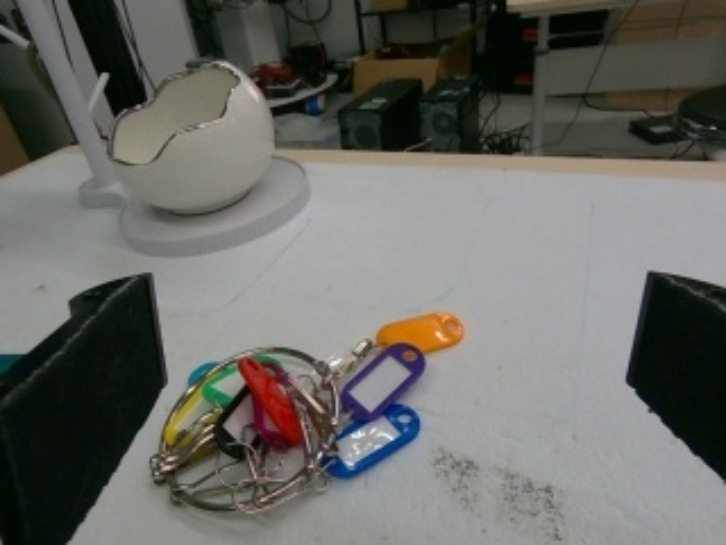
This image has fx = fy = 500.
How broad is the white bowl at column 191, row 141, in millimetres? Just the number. 125
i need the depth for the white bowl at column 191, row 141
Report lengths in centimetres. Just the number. 34.4
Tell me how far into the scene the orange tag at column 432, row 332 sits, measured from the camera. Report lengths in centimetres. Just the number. 25.7
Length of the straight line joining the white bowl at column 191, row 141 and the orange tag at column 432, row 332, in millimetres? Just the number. 214
